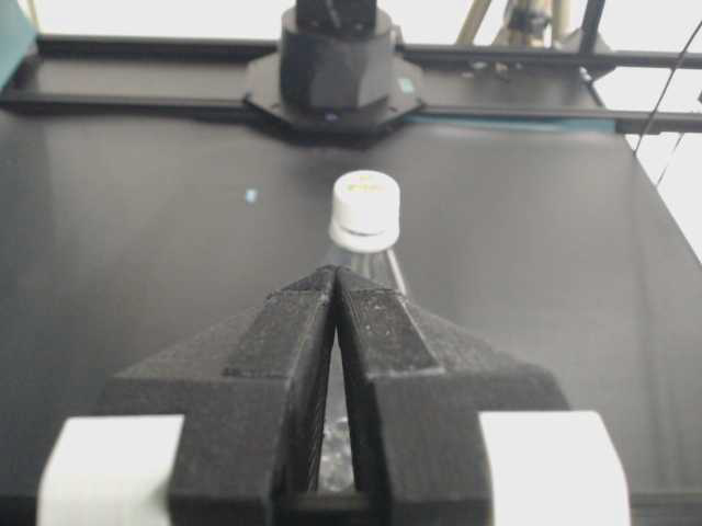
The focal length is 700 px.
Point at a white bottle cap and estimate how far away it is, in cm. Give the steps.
Pixel: (364, 227)
Edges: (363, 252), (366, 171)
Apparent size = √((366 - 363)² + (252 - 171)²) = 81 px
True size ≈ 3.7 cm
Depth = focal length · true size / apparent size = 700 · 3.7 / 81 = 32.0 cm
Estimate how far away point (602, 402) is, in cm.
44.0
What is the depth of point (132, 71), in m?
0.842
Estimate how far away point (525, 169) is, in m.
0.688
